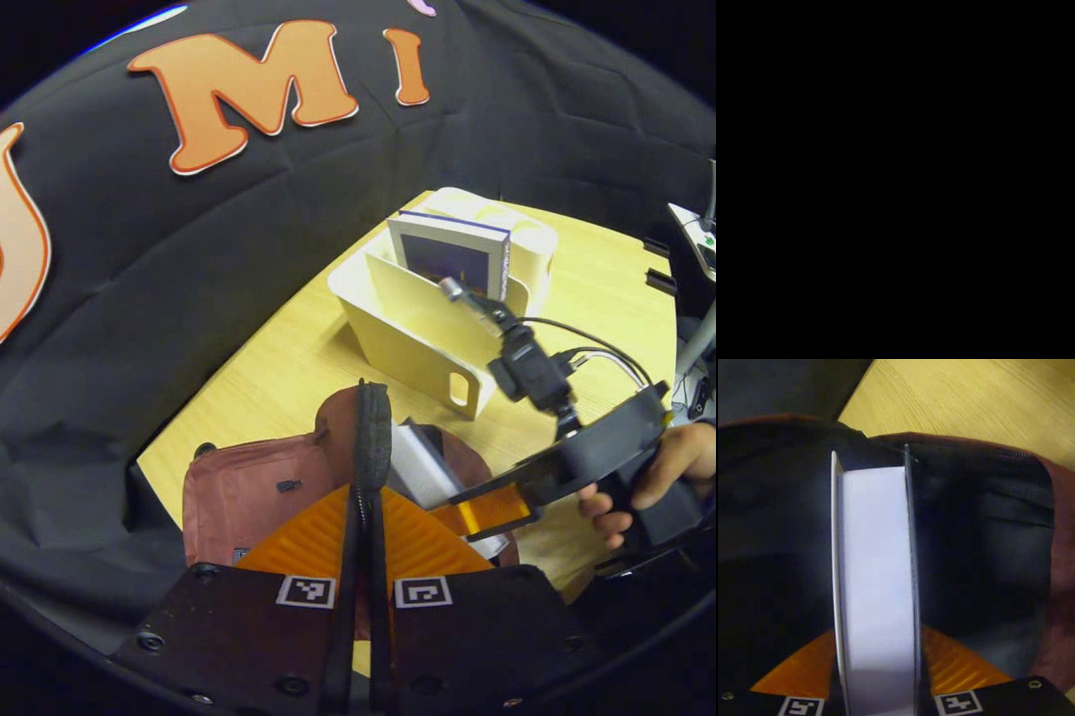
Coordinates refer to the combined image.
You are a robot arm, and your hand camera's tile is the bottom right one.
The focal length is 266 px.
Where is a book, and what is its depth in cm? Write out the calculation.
Location: (874, 585)
Edges: (834, 607), (919, 604)
Apparent size = √((919 - 834)² + (607 - 604)²) = 85 px
Physical size ≈ 3.7 cm
Depth = focal length · physical size / apparent size = 266 · 3.7 / 85 = 11.6 cm
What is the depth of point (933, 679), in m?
0.08
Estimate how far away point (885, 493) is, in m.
0.12
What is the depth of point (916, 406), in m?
0.34
